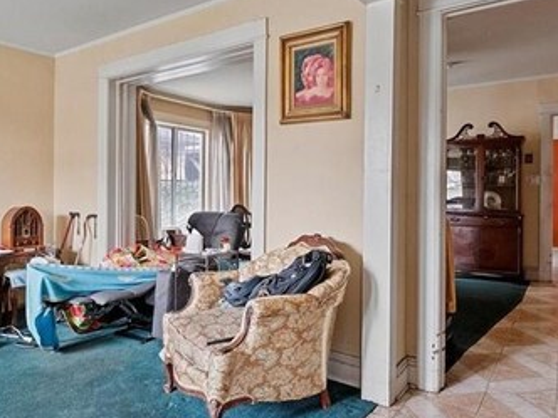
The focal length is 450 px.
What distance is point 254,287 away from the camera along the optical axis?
2.59 metres

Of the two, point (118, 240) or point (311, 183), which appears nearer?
point (311, 183)

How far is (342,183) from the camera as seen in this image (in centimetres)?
275

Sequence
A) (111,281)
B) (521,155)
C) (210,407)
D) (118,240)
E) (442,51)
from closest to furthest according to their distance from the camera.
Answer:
(210,407)
(442,51)
(111,281)
(118,240)
(521,155)

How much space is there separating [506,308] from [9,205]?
496 centimetres

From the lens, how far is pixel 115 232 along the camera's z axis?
14.0 feet

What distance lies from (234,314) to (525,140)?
193 inches

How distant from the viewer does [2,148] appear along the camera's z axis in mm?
4189

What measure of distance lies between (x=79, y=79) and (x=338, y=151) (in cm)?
301

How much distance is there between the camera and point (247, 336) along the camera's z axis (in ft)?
6.87

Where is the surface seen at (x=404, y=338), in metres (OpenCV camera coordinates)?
(0.72, 0.75, 2.69)

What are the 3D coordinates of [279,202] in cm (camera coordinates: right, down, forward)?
(0, -5, 301)

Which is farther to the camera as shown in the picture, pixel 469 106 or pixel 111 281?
pixel 469 106

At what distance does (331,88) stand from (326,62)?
0.16 m

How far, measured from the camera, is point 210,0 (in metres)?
3.30

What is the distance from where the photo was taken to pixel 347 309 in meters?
2.77

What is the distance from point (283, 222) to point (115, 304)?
60.6 inches

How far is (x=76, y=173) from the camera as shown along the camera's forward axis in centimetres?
444

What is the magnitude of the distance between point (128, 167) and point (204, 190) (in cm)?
274

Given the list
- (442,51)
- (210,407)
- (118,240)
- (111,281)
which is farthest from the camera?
(118,240)

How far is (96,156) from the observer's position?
425cm

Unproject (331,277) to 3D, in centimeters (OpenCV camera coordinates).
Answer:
(27, 35, 236)

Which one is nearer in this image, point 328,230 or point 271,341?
point 271,341
